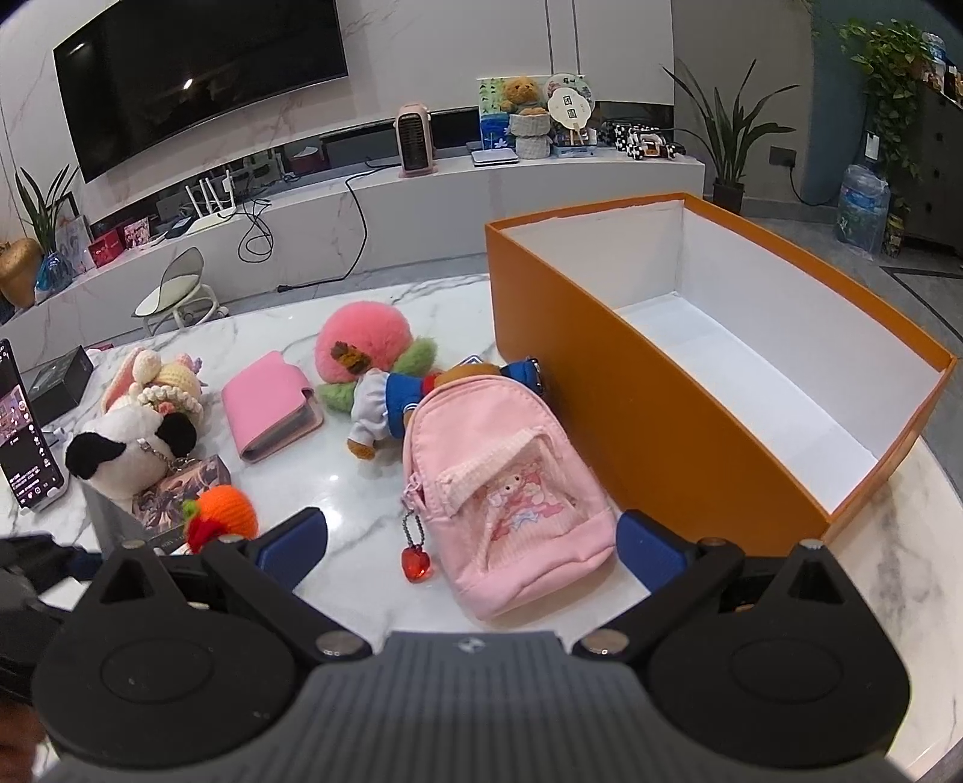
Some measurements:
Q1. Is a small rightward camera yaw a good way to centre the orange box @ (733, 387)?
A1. yes

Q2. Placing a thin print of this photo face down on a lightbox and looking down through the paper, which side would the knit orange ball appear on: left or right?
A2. right

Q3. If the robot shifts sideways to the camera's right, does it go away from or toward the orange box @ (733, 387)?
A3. toward

